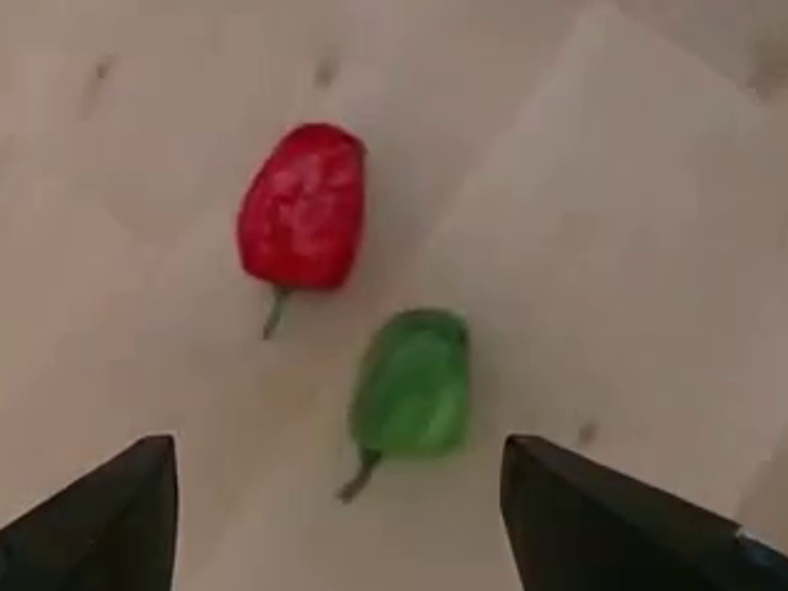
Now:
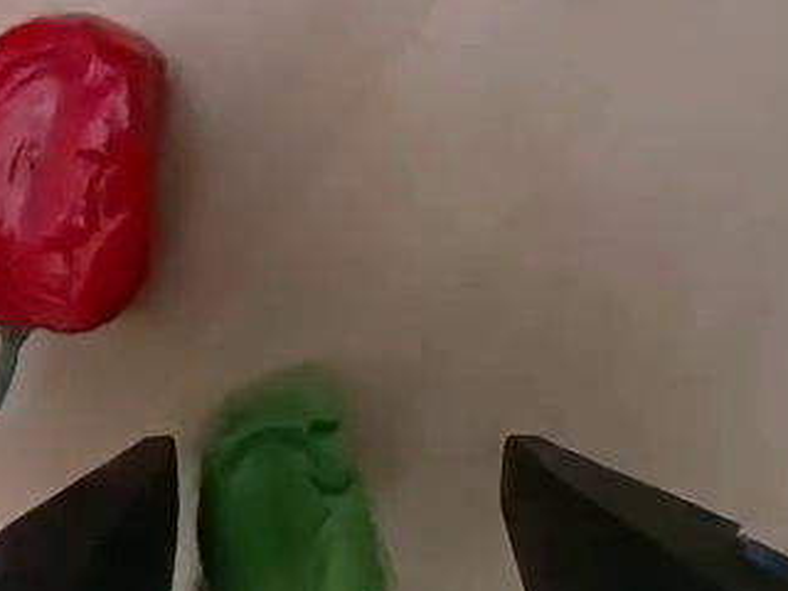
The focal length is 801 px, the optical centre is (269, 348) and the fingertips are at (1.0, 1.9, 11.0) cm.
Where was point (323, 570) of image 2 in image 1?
[433, 413]
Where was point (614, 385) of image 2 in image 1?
[621, 334]
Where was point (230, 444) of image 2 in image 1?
[404, 333]
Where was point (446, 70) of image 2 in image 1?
[520, 154]
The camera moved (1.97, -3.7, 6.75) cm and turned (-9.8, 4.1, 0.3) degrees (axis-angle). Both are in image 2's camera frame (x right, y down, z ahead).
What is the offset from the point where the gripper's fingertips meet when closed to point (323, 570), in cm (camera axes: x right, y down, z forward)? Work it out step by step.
In image 1: (433, 413)
Lens distortion: small
With the camera's turn undone = (433, 413) rotated by (9.8, -4.1, -0.3) degrees = (374, 275)
Disparity in y = 275 - 570 = -295 px
Pixels from centre = 275 - 348 = -73 px
Depth = (focal length × move down - pixels from centre × move ahead) / disparity = (801 × (-3.7) - (-73) × 6.75) / (-295) = (-2963.7 - (-492.75)) / (-295) = -2470.95 / (-295) = 8.4 cm
Right of the camera = (x - centre x) × depth / focal length = (323 - 269) × 8.4 / 801 = 0.6 cm
Down from the camera = (y - centre y) × depth / focal length = (570 - 348) × 8.4 / 801 = 2.3 cm
Offset = (right, down, depth) - fingertips = (0.6, 2.3, 8.4) - (1.0, 1.9, 11.0) = (-0.4, 0.4, -2.6) cm
Is that point where the fingertips would close? maybe
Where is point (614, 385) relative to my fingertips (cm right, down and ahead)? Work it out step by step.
In image 1: (621, 334)
Lens distortion: small
With the camera's turn undone = (621, 334) rotated by (9.8, -4.1, -0.3) degrees = (560, 196)
Disparity in y = 196 - 385 = -189 px
Pixels from centre = 196 - 348 = -152 px
Depth = (focal length × move down - pixels from centre × move ahead) / disparity = (801 × (-3.7) - (-152) × 6.75) / (-189) = (-2963.7 - (-1026)) / (-189) = -1937.7 / (-189) = 10.3 cm
Right of the camera = (x - centre x) × depth / focal length = (614 - 269) × 10.3 / 801 = 4.4 cm
Down from the camera = (y - centre y) × depth / focal length = (385 - 348) × 10.3 / 801 = 0.5 cm
Offset = (right, down, depth) - fingertips = (4.4, 0.5, 10.3) - (1.0, 1.9, 11.0) = (3.4, -1.4, -0.7) cm
Is that point where the fingertips would close? maybe
